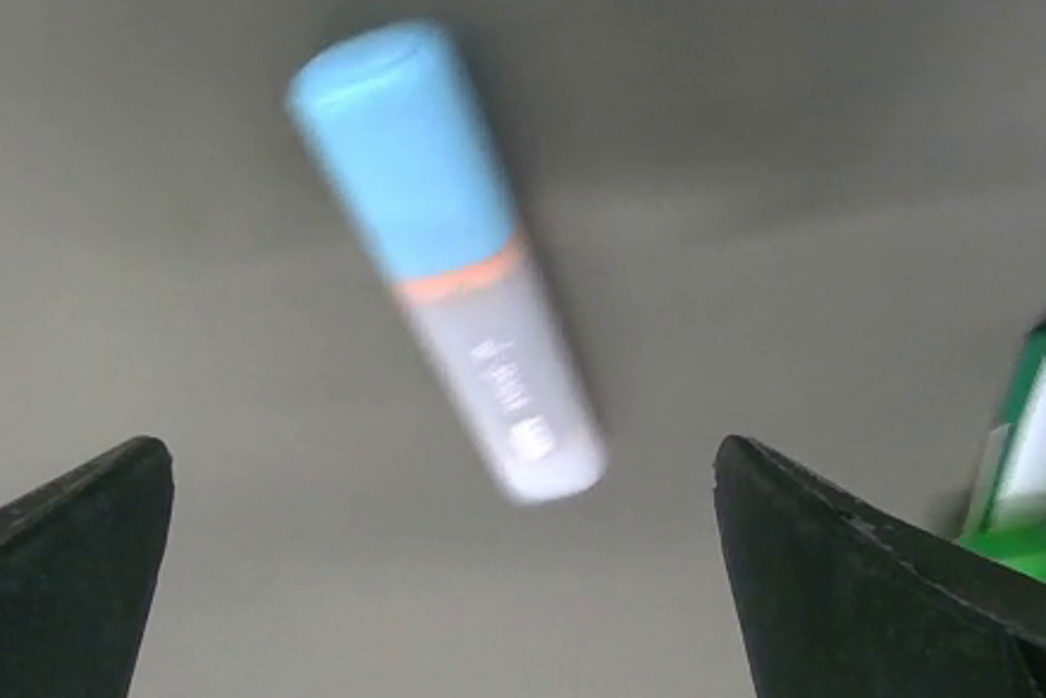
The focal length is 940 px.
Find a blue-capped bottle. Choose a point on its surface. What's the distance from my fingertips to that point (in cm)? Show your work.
Where the fingertips would meet: at (439, 462), depth ≈ 14.9 cm
Blue-capped bottle: at (385, 111), depth ≈ 13.5 cm
Ahead = object depth - fingertip depth = 13.5 - 14.9 = -1.4 cm
Right of the fingertips ≈ -0.7 cm
Down from the fingertips ≈ -5.3 cm
Straight-line distance = sqrt(ahead^2 + right^2 + down^2) = sqrt((-1.4)^2 + (-0.7)^2 + (-5.3)^2) = 5.5 cm
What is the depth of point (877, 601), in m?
0.093
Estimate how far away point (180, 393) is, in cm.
20.0
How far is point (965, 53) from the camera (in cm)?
15.2
